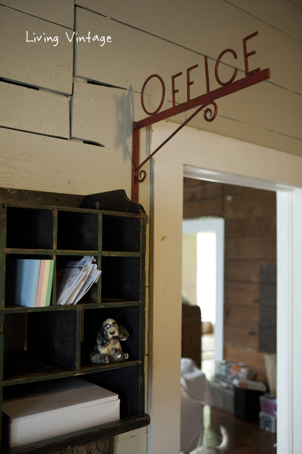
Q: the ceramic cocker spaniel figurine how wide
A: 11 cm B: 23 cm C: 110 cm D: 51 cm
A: A: 11 cm
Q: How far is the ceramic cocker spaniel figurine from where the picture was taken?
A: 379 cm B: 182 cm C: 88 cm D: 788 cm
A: B: 182 cm
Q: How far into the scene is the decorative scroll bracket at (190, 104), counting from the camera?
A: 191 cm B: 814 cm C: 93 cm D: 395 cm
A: A: 191 cm
